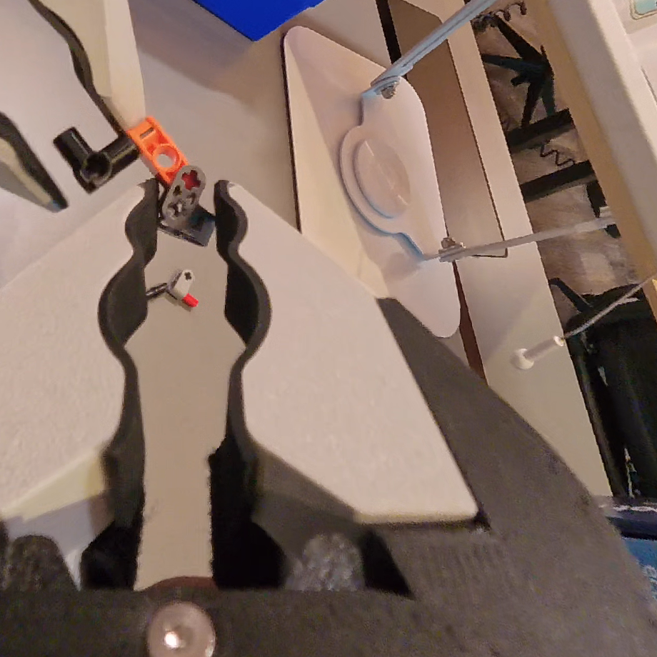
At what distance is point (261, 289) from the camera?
97mm

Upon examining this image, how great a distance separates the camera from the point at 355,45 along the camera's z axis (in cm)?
46.8

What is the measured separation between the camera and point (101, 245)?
0.321 ft

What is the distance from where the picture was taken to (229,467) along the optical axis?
0.293 meters

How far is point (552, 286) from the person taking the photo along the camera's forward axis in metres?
2.561

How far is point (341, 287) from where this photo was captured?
0.330 feet

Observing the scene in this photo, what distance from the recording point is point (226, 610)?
5.5 cm
